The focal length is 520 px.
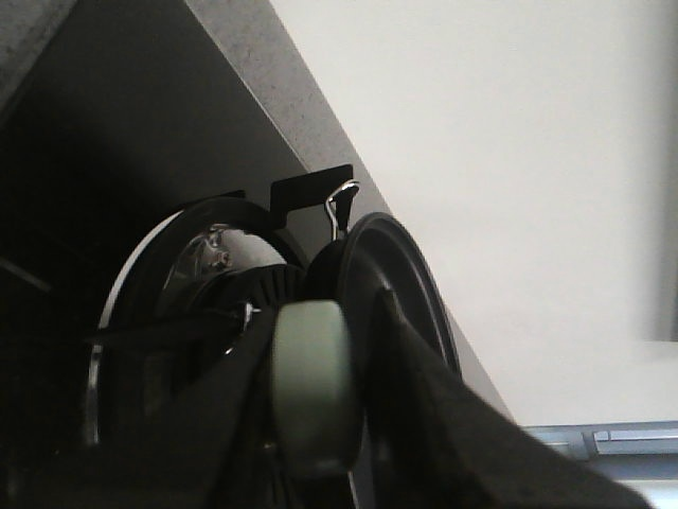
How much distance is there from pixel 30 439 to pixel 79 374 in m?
0.025

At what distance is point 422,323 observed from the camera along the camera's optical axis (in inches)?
12.08

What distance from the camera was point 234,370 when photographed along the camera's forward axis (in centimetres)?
8.7

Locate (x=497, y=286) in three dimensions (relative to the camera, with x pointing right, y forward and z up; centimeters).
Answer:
(20.6, 68.3, -7.3)

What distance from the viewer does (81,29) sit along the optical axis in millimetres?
212

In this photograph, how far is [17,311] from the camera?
16.5 cm

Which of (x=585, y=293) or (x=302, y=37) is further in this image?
(x=585, y=293)

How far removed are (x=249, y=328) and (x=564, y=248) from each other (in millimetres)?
557

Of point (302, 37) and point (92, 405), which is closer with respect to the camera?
point (92, 405)

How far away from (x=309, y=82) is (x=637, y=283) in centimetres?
48.0

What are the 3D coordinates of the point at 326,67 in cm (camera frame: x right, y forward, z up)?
(-1.1, 42.4, 13.3)

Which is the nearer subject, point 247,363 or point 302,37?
point 247,363

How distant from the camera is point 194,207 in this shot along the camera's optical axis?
23.6 centimetres

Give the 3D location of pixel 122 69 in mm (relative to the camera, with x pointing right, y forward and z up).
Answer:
(-95, 230, 71)

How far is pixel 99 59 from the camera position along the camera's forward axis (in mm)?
218

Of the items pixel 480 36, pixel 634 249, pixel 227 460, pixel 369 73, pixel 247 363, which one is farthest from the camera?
pixel 634 249

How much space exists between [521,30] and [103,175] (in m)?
0.307

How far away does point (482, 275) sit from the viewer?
0.662 m

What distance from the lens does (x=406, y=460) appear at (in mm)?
84

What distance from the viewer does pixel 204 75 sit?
28.7 centimetres

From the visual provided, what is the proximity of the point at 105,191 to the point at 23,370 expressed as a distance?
0.242 ft

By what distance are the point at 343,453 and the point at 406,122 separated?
0.395 m

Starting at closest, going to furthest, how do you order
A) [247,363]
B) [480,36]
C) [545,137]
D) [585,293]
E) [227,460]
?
[227,460], [247,363], [480,36], [545,137], [585,293]
